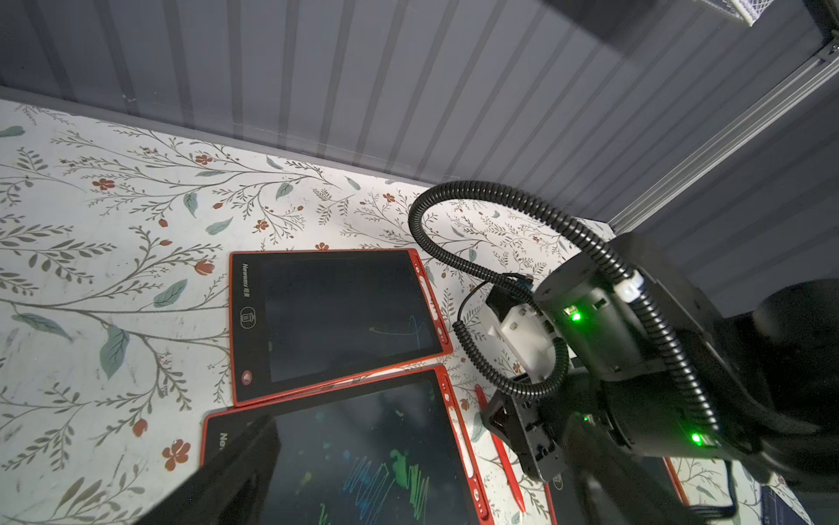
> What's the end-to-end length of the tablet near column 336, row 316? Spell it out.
Twenty-two centimetres.
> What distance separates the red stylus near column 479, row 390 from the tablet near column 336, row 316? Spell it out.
Eighteen centimetres.
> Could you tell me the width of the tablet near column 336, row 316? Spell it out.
Fourteen centimetres.
